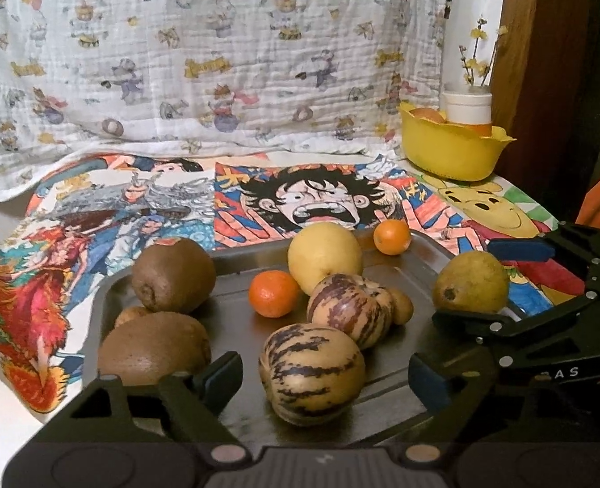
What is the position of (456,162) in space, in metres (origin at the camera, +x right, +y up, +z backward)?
(0.250, 0.137, -0.483)

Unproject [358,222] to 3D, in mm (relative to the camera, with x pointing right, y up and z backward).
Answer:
(65, 24, -364)

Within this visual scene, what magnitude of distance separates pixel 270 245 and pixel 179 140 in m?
0.308

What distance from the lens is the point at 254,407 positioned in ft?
0.548

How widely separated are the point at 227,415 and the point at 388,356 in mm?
109

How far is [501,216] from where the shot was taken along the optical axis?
0.416 m

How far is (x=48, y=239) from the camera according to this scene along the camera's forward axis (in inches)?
11.03

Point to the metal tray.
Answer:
[412,396]

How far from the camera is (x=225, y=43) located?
17.12 inches

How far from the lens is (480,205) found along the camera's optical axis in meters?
0.449

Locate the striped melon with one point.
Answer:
(312, 375)

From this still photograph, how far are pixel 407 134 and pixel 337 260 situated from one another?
0.400 meters

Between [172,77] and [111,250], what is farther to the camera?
[172,77]

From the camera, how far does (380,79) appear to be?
535mm

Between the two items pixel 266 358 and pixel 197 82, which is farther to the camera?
pixel 197 82

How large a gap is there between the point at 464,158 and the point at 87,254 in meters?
0.526

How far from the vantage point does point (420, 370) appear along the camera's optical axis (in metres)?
0.117

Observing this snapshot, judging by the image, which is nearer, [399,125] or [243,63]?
[243,63]

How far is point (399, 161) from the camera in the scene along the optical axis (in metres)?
0.583
